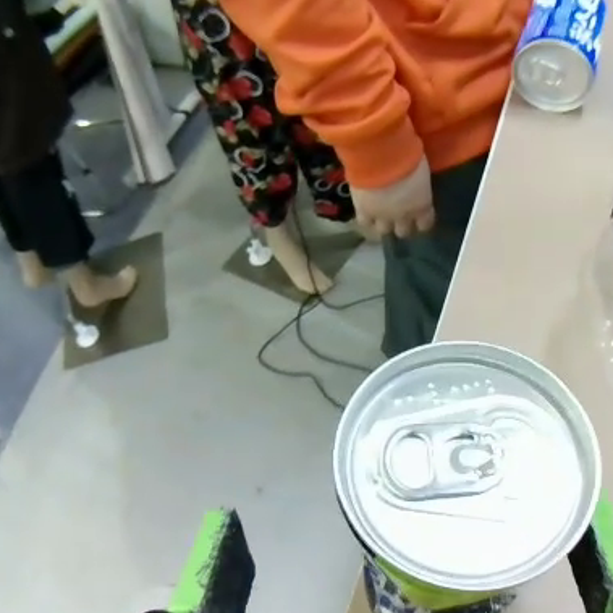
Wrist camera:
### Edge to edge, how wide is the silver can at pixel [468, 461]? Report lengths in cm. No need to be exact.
5 centimeters.

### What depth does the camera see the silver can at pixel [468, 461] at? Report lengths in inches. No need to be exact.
4 inches.

